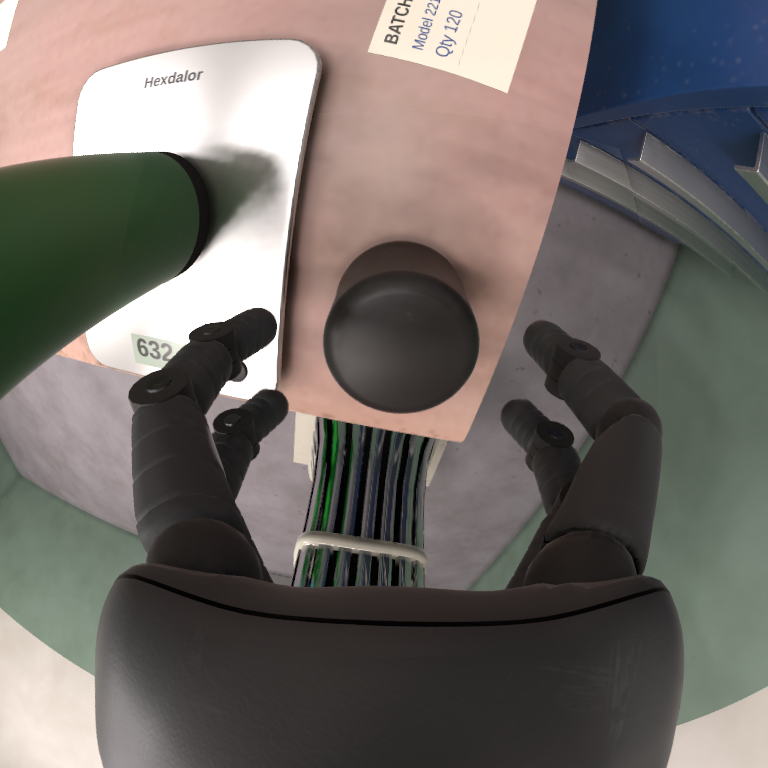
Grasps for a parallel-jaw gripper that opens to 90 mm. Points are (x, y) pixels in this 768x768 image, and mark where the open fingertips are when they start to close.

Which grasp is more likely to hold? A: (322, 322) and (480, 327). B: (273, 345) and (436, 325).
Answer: A

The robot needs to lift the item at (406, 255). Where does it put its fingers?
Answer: [[312, 322], [490, 323]]

